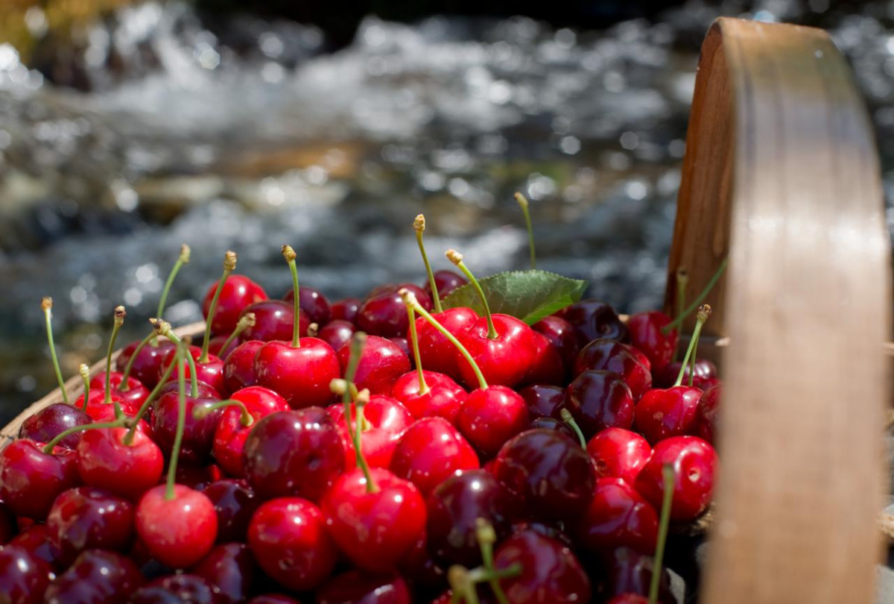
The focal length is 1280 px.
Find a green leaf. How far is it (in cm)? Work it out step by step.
Pixel: (519, 294)
Opposite edges: (441, 300), (585, 288)
Size in pixels = sqrt((585 - 441)**2 + (300 - 288)**2) = 144 px
Actual size ~ 4.3 cm
Distance = focal length * actual size / size in pixels = 1280 * 4.3 / 144 = 38.2 cm
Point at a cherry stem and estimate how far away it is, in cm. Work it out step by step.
Pixel: (214, 301)
Opposite edges: (198, 362), (232, 250)
Size in pixels = sqrt((232 - 198)**2 + (362 - 250)**2) = 117 px
Actual size ~ 3.2 cm
Distance = focal length * actual size / size in pixels = 1280 * 3.2 / 117 = 35.0 cm
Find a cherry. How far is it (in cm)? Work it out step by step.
Pixel: (374, 516)
Opposite edges: (354, 470), (395, 567)
Size in pixels = sqrt((395 - 354)**2 + (567 - 470)**2) = 105 px
Actual size ~ 2.4 cm
Distance = focal length * actual size / size in pixels = 1280 * 2.4 / 105 = 29.3 cm
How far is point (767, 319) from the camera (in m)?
0.244
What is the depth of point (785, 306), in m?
0.245
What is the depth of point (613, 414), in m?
0.342
